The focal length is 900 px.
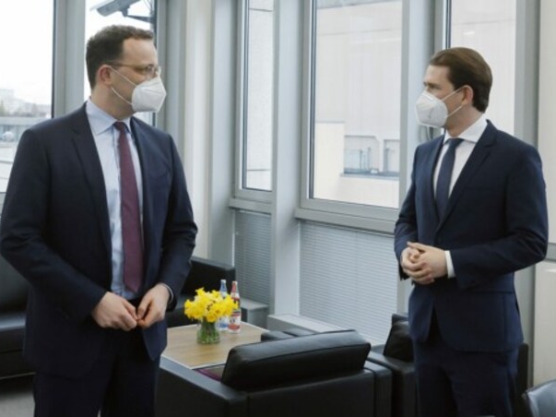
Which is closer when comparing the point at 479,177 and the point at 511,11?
the point at 479,177

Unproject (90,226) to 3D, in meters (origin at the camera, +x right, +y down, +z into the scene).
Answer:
(-0.48, 0.05, 2.31)

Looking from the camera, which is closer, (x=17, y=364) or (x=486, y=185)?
(x=486, y=185)

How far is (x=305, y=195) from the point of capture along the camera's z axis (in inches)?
247

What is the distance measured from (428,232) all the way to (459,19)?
8.98 feet

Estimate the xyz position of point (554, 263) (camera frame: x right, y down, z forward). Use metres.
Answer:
(1.32, 0.26, 4.27)

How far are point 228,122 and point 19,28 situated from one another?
1665mm

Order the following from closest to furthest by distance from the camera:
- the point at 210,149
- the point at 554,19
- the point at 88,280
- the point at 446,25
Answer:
the point at 88,280, the point at 554,19, the point at 446,25, the point at 210,149

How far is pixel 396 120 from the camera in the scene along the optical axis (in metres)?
5.47

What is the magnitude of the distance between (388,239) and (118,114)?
333 cm

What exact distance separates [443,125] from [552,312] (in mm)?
1516

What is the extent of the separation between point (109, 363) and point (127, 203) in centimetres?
42

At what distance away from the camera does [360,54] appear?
5770mm

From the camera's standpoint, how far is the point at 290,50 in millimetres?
6168

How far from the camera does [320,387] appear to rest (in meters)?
3.43

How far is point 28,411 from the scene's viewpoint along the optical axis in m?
5.02

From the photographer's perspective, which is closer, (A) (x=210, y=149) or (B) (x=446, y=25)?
(B) (x=446, y=25)

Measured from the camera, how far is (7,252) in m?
2.30

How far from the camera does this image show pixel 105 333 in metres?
2.34

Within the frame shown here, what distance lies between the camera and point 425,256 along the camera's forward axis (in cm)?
254

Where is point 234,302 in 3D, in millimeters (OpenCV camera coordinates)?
(-240, 519, 4966)

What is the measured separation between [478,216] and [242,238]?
174 inches

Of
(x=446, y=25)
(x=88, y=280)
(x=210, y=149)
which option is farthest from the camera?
(x=210, y=149)
